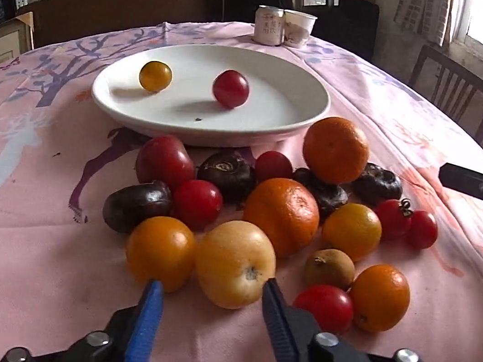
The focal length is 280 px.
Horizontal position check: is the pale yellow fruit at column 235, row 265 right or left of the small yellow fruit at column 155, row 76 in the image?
right
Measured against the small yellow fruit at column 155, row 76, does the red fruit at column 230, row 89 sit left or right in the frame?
right
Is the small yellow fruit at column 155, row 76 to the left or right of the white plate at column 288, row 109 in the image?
left
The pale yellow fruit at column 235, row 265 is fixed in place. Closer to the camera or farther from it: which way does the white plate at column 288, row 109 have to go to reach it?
closer
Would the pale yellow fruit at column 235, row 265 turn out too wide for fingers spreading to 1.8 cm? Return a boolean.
true
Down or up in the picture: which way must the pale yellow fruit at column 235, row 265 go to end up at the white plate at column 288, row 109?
up
